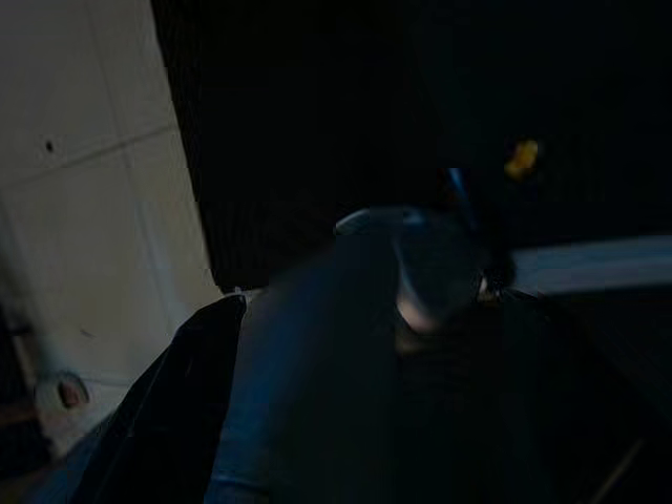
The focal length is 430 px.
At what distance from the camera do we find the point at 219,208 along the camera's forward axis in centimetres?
79.6

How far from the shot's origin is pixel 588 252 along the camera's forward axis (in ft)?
1.767

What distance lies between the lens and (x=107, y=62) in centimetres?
92.7

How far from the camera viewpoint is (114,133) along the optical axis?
94.4 centimetres

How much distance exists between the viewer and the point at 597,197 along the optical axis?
1.709 ft

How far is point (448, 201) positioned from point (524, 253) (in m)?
0.122

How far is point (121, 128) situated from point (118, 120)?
0.020m

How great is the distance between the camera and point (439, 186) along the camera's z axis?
1.960 feet

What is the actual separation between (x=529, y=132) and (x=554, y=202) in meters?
0.094

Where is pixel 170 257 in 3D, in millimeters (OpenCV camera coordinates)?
(-348, 23, 900)

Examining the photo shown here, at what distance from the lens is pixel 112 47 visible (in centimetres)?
91.3

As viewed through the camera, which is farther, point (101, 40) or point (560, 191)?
point (101, 40)

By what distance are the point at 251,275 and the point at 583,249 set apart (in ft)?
1.740

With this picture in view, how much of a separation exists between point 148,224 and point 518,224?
0.741 m

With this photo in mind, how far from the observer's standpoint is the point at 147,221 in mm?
924

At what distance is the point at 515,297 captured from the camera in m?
0.100

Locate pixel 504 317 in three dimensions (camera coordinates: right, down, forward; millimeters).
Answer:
(39, 16, 97)

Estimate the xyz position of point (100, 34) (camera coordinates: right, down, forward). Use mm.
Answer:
(-513, -464, 928)

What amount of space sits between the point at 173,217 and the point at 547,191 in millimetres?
693
